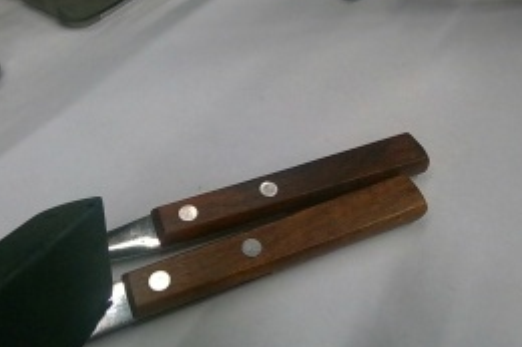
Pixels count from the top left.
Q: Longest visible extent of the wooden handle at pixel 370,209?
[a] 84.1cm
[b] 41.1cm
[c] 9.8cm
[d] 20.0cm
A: [c] 9.8cm
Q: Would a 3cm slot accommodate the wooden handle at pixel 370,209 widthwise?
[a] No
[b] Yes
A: [b] Yes
